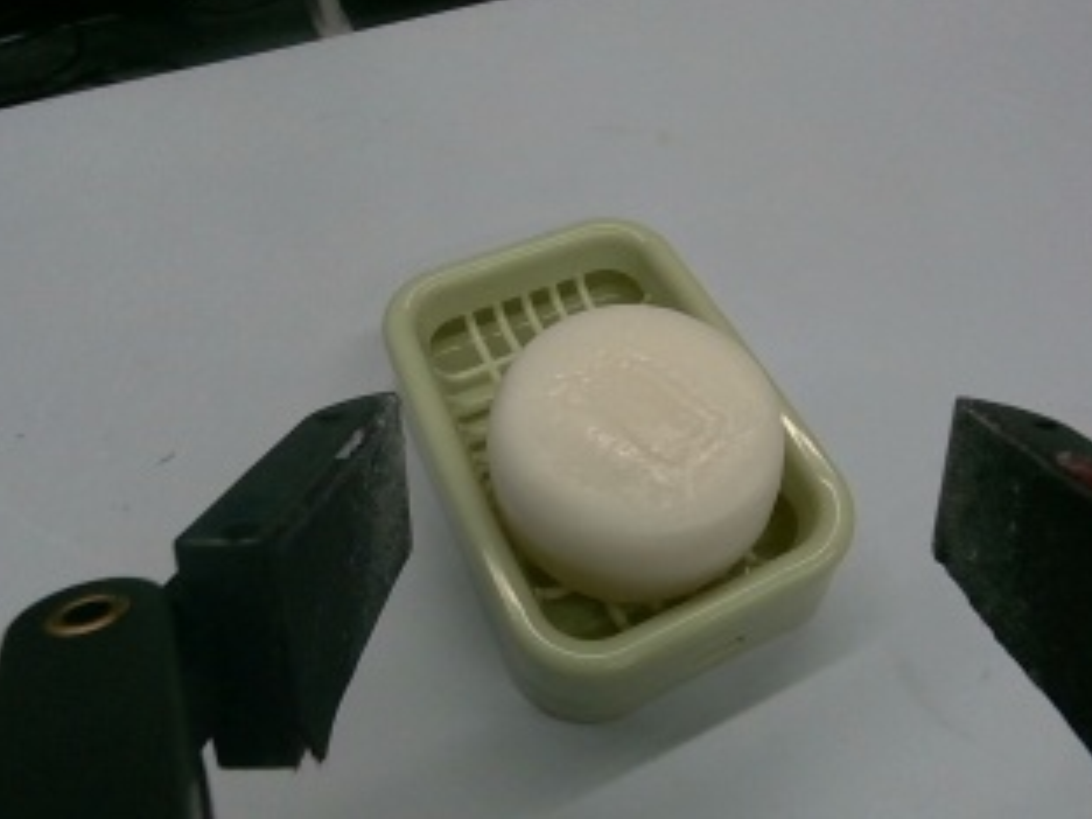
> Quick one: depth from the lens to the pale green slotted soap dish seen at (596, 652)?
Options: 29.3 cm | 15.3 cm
15.3 cm
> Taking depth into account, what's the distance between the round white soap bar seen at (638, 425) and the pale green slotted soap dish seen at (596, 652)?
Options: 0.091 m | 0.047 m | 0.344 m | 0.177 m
0.047 m
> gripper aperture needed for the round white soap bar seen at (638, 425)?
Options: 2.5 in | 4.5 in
2.5 in
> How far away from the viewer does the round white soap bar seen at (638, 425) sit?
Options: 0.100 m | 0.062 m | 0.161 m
0.161 m
